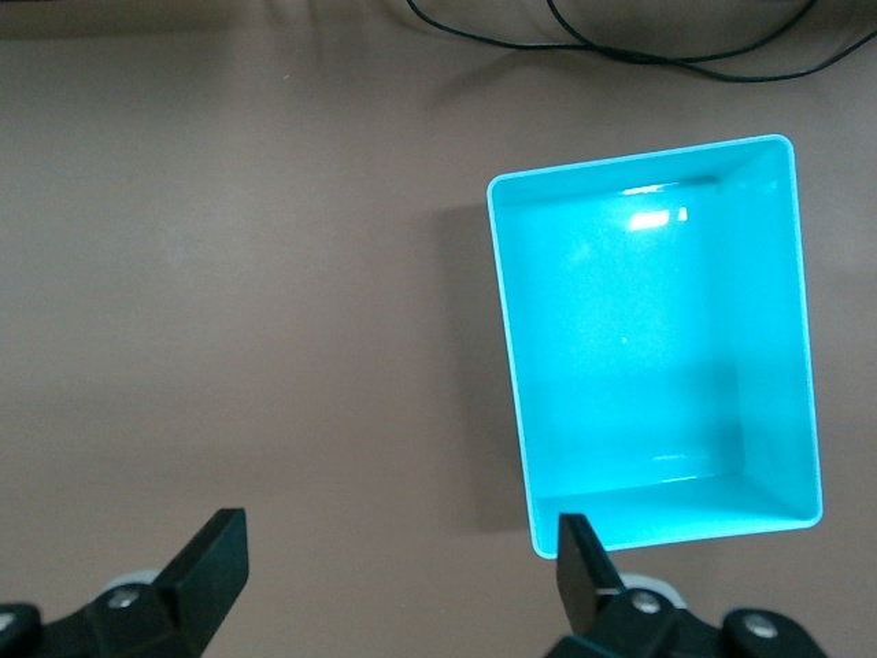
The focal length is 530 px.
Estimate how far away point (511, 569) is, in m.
0.552
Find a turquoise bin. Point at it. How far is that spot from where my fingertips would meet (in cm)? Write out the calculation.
Where the fingertips would meet: at (407, 524), depth ≈ 16.4 cm
Turquoise bin: at (650, 267), depth ≈ 52.2 cm
Ahead = object depth − fingertip depth = 52.2 − 16.4 = 35.8 cm
Right of the fingertips ≈ 21.6 cm
Down from the fingertips ≈ -12.2 cm
Distance = √(ahead² + right² + down²) = √(35.8² + 21.6² + (-12.2)²) = 43.6 cm
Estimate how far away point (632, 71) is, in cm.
50.8
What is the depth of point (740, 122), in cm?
50.9
